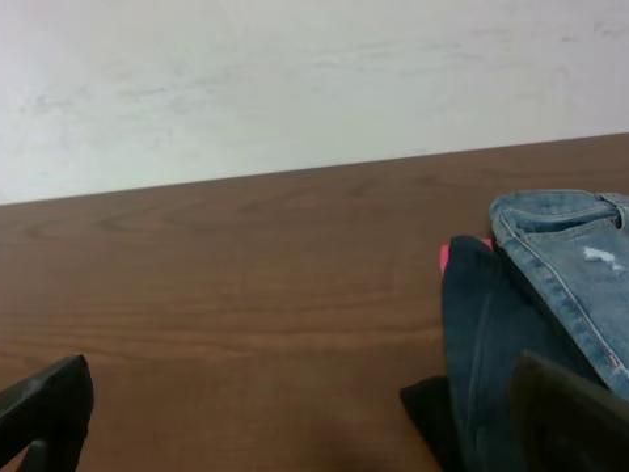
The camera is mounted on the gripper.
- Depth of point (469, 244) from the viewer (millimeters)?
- Depth: 372 mm.
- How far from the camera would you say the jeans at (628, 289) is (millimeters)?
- Maybe 264 mm.
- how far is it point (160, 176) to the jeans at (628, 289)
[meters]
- Close to 0.570 m.
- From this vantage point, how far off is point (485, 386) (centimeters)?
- It's roughly 24.9 cm from the lens.
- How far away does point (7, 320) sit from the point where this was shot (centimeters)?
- That's 39.9 cm.
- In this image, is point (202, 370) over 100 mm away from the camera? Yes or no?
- yes
